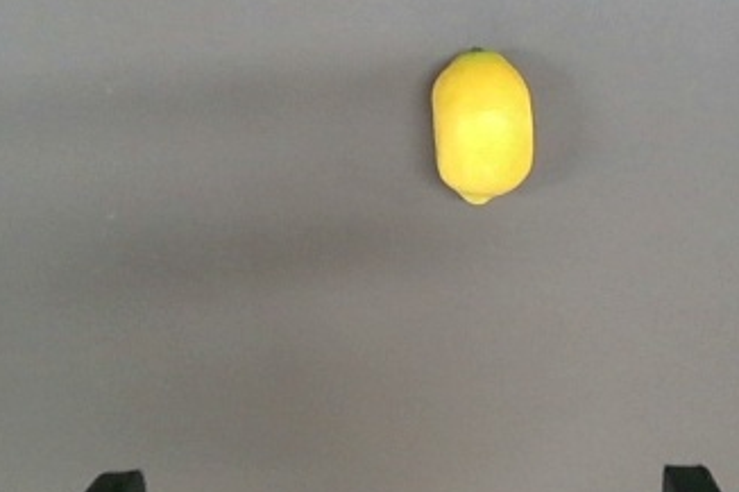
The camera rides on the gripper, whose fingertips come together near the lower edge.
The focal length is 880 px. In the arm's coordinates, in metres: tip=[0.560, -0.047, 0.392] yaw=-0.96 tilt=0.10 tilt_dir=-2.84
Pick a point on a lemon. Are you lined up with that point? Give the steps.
Lemon: at (483, 125)
Going straight down, the gripper lands at: (456, 143)
Error right in the picture ≈ 0.015 m
Error up in the picture ≈ 0.010 m
Picture right, in the arm's axes = (cos(yaw), sin(yaw)) = (cos(-0.96), sin(-0.96)) = (0.574, -0.819)
Picture up, in the arm's axes = (-sin(yaw), cos(yaw)) = (0.819, 0.574)
Move = error right * picture right + error up * picture up = 0.015 * (0.574, -0.819) + 0.010 * (0.819, 0.574) = (0.017, -0.007) m
Target = tip + move = (0.560, -0.047) + (0.017, -0.007) = (0.577, -0.054) m
Length of the move = sqrt(0.017^2 + (-0.007)^2) = 0.018 m
Lined up (within 0.02 m)? 0.018 < 0.02, so yes
